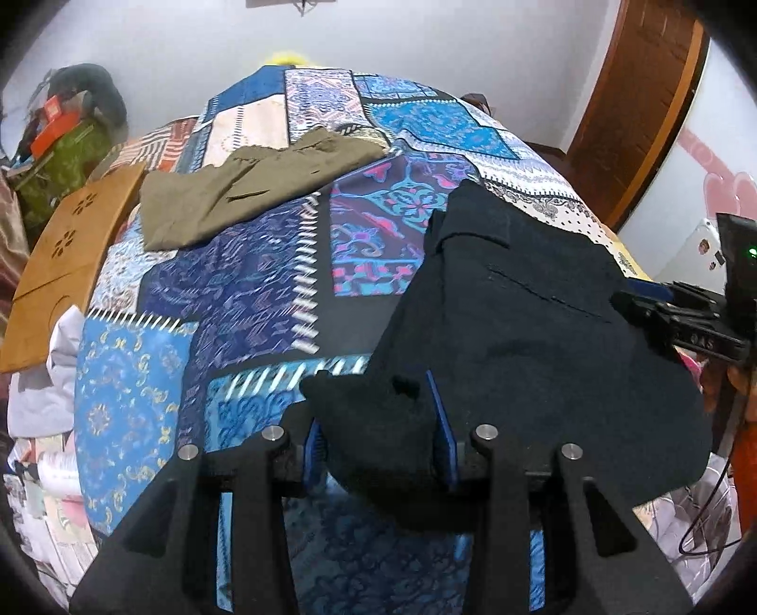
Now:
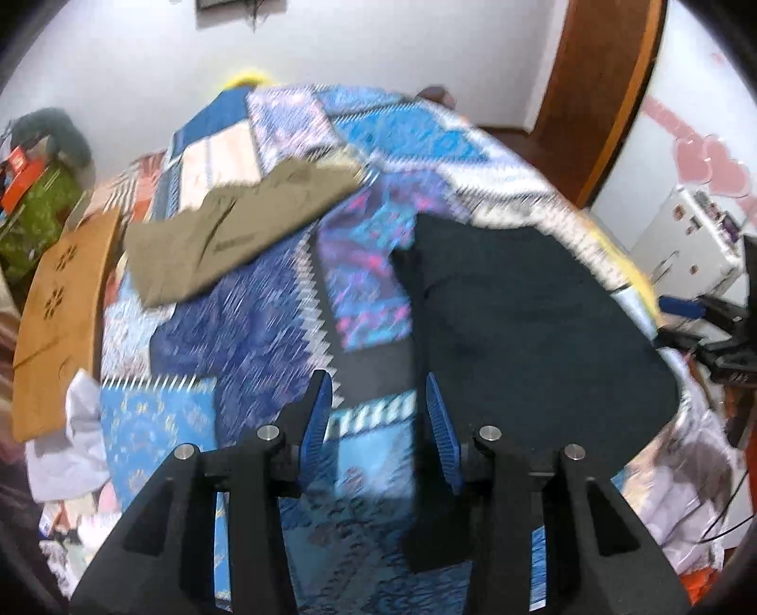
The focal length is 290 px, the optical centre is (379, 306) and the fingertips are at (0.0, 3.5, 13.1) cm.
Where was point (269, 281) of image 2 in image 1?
[270, 231]
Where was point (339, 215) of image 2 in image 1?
[356, 177]
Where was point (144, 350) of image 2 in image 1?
[134, 286]
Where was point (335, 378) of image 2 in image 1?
[314, 326]
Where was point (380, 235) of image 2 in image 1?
[395, 204]
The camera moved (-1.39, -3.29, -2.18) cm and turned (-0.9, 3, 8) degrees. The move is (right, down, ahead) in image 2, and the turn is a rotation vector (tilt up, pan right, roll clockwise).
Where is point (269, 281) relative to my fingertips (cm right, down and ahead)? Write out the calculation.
In image 1: (270, 231)
Lens distortion: too large to triangulate
Estimated depth ≈ 24.6 cm
Right of the camera ≈ -9.9 cm
Down from the camera ≈ -2.2 cm
From the fingertips = (right, down, depth) - fingertips = (-9.9, -2.2, 24.6) - (0.0, 3.5, 13.1) = (-9.9, -5.7, 11.5) cm
Between the fingers? no
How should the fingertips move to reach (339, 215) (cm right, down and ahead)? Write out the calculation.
In image 1: (356, 177)
Lens distortion: too large to triangulate
Estimated depth ≈ 29.1 cm
Right of the camera ≈ -4.2 cm
Down from the camera ≈ -9.5 cm
From the fingertips = (right, down, depth) - fingertips = (-4.2, -9.5, 29.1) - (0.0, 3.5, 13.1) = (-4.2, -13.0, 16.0) cm
Between the fingers? no
